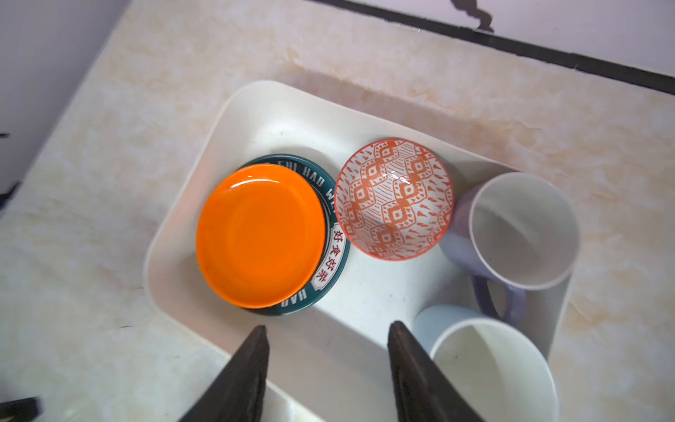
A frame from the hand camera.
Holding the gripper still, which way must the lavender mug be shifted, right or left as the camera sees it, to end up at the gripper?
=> Left.
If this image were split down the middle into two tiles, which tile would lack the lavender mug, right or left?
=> Left.
